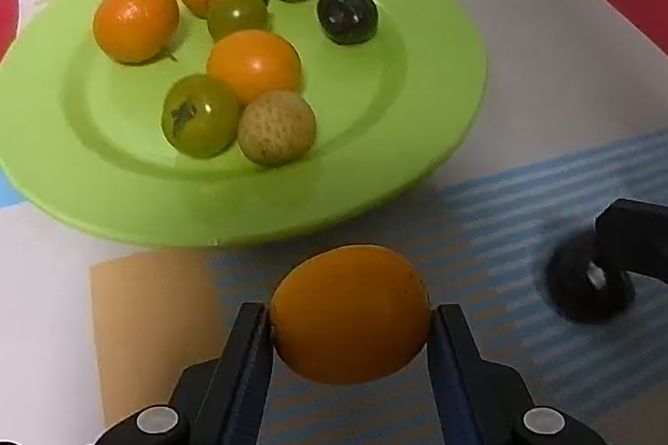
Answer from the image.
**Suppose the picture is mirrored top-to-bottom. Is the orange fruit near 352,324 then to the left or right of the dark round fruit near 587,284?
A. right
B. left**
B.

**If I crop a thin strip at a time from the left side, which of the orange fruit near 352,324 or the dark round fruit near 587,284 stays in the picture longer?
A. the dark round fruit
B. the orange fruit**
A.

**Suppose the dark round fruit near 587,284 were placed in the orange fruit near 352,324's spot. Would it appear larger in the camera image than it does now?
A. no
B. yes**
B.

